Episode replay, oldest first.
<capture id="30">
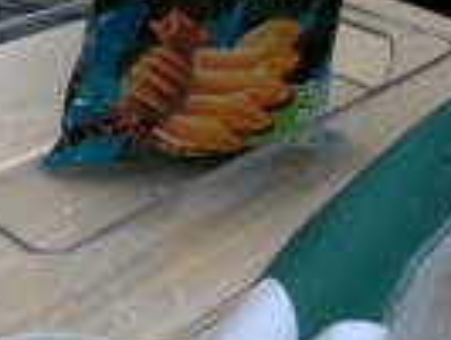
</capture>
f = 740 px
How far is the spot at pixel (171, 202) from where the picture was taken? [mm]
256
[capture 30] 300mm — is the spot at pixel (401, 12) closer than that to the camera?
nope
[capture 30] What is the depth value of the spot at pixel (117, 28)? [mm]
336
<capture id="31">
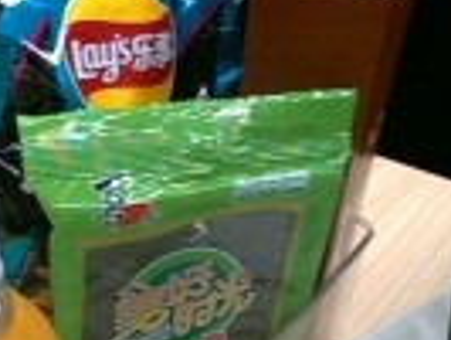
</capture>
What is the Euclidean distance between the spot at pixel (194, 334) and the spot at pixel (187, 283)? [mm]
27
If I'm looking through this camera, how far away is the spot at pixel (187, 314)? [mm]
276
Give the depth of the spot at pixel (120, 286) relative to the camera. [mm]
254
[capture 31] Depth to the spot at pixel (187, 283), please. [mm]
268
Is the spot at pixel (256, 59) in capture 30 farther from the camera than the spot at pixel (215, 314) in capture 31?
yep
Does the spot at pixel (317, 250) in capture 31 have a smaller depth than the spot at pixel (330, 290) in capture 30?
nope
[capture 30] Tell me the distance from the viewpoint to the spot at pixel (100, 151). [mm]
366
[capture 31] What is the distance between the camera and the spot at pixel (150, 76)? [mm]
283
